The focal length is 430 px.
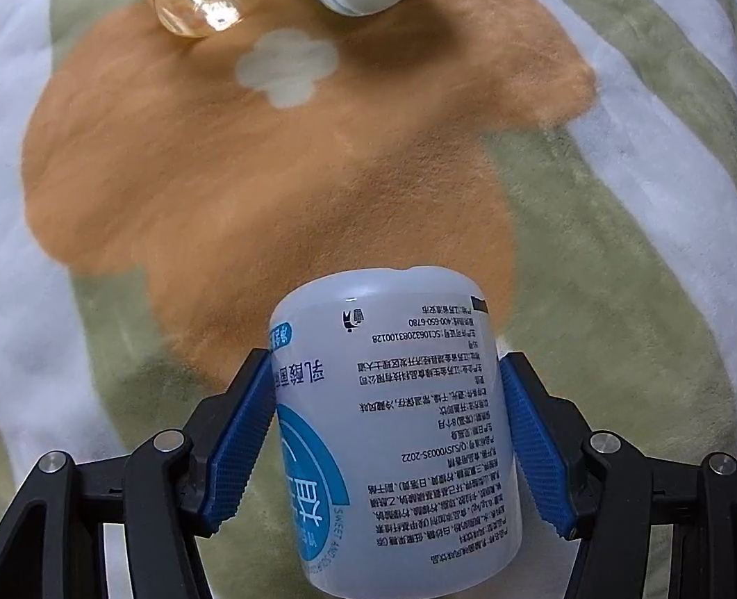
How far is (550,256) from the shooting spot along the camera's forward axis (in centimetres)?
15.5

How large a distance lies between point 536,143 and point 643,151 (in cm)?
5.8

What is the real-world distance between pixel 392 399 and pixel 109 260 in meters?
0.128

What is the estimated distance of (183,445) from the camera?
3.10 inches

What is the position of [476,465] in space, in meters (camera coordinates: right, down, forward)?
(0.025, 0.039, 0.093)

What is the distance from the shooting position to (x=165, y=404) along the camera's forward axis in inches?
5.49

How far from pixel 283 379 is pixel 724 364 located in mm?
185

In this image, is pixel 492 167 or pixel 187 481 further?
pixel 492 167

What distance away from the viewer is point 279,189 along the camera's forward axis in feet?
0.511

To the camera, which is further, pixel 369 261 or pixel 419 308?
pixel 369 261

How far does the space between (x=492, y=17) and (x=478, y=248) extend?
12.5cm

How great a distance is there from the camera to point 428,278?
101 millimetres

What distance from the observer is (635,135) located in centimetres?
16.5

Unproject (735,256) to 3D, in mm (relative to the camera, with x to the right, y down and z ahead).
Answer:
(177, -16, 151)

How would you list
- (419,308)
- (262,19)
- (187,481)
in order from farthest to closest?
(262,19) > (419,308) > (187,481)

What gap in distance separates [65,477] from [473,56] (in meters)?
0.212

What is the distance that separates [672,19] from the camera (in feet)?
0.589

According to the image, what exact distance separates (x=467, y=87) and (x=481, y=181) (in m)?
0.046

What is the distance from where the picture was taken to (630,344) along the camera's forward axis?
0.483 ft

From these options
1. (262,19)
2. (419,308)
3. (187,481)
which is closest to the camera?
(187,481)

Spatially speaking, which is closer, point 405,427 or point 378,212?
point 405,427

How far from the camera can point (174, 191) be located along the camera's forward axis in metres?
0.155

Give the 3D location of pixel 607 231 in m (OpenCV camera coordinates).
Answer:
(0.099, -0.027, 0.157)
